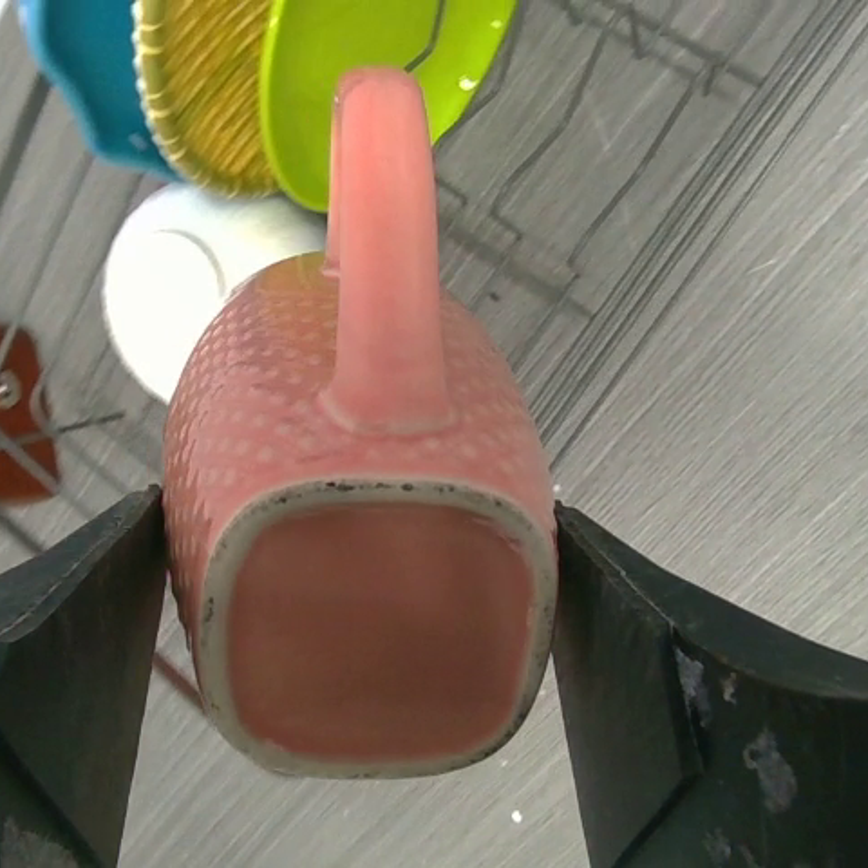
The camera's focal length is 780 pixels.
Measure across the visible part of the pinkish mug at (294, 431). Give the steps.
Real size ≈ 5.8 cm
Edge pixels: (165, 443), (527, 410)
Size in the image = √((527 − 165)² + (443 − 410)²) = 364 px
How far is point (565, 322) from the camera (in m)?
0.36
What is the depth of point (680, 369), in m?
0.34
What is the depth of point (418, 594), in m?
0.11
